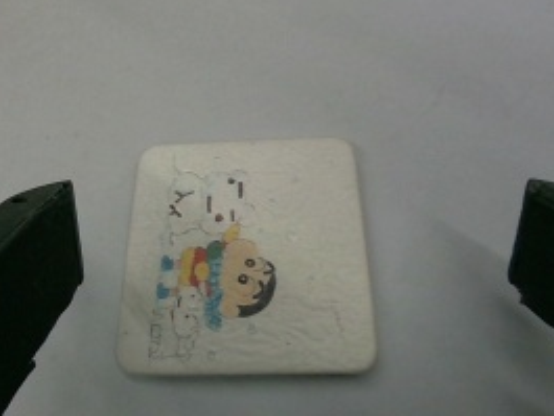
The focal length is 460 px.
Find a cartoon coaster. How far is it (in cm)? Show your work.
Location: (247, 304)
Endpoints: (128, 257), (364, 257)
Size in pixels = 364 - 128 = 236 px
Real size ≈ 5.8 cm
Depth = focal length * real size / size in pixels = 460 * 5.8 / 236 = 11.3 cm
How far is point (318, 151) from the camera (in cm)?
12.3
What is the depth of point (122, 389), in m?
0.103
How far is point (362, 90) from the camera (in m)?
0.134
